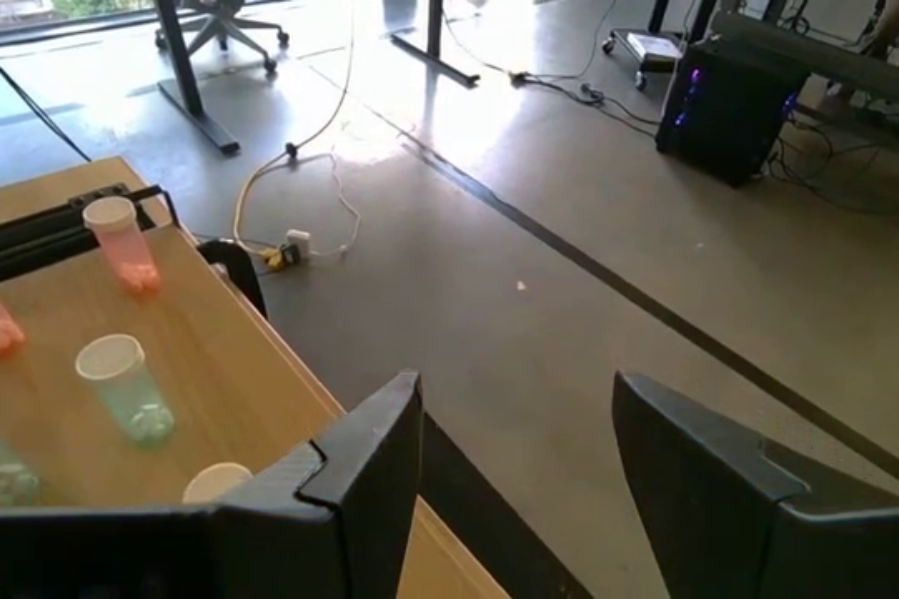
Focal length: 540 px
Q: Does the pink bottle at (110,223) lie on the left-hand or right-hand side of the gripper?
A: Left, no doubt.
